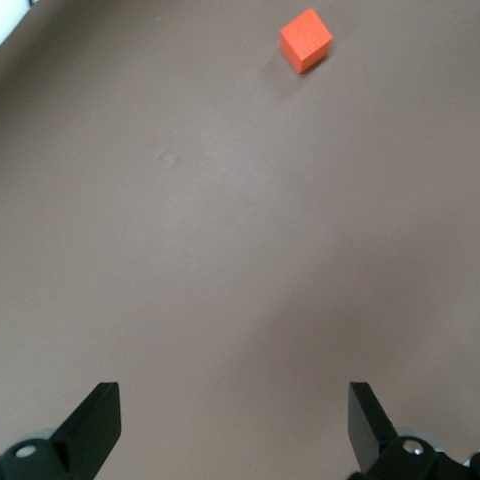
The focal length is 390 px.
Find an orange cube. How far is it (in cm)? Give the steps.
Pixel: (306, 40)
Endpoints: (285, 55), (325, 26)
Size in pixels = √((325 − 285)² + (55 − 26)²) = 49 px
Actual size ≈ 6.3 cm
Depth = focal length × actual size ÷ size in pixels = 390 × 6.3 ÷ 49 = 50.1 cm
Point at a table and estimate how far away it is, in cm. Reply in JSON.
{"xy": [232, 411], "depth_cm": 58.3}
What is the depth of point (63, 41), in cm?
54.4
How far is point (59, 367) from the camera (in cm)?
58.1
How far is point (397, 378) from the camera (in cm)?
57.6
